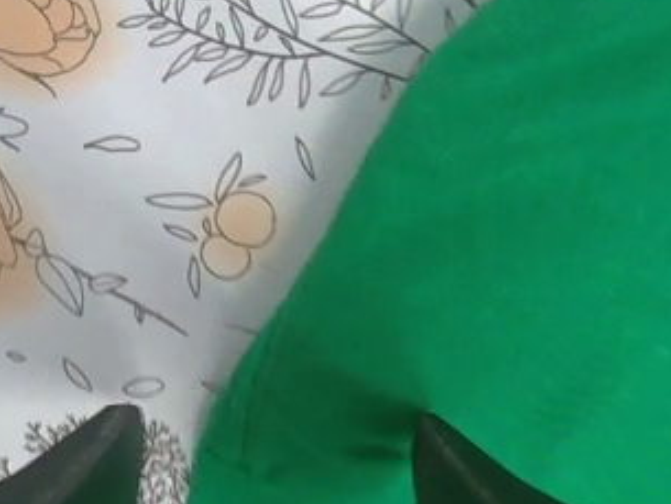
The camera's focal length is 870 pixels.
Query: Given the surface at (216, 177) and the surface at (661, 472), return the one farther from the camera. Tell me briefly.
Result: It's the surface at (661, 472).
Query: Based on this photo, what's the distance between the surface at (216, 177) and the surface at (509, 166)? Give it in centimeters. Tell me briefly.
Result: Around 4.6 centimeters.
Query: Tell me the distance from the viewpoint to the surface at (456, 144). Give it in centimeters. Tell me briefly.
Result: I'd say 13.6 centimeters.
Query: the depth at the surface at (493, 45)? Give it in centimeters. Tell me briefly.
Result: Estimated at 13.1 centimeters.
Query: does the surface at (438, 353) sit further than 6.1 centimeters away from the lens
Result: Yes
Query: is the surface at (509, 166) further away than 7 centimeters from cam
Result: Yes
